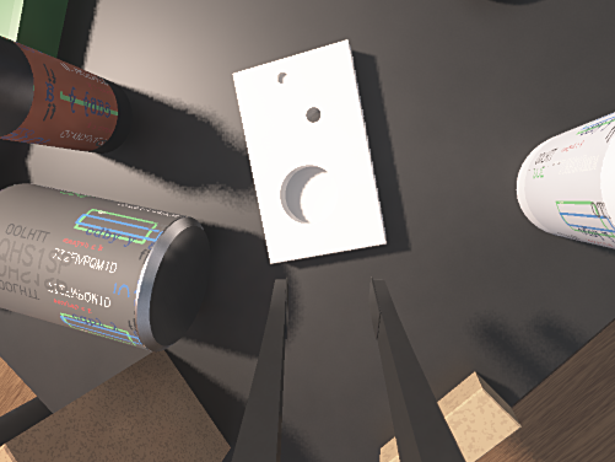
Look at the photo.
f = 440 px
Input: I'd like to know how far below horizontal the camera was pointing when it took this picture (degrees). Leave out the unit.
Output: 78
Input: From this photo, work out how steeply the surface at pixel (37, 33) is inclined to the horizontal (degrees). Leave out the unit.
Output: 90
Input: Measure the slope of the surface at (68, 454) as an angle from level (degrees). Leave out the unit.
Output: 90
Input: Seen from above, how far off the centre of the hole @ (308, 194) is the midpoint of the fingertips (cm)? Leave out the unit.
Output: 4
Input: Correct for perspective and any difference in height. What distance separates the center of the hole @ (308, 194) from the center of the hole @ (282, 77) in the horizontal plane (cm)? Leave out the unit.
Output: 6
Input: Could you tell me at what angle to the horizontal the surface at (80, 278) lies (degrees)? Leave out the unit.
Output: 4
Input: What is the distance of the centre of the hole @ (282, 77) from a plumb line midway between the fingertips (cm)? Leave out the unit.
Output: 10
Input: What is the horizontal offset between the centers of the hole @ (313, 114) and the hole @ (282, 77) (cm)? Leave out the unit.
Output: 3
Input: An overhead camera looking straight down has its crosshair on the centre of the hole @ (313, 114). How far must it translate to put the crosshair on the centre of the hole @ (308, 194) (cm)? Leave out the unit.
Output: 4
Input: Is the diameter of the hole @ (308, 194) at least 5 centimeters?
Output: Nope.
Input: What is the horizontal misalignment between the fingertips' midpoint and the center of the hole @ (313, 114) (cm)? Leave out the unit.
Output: 8
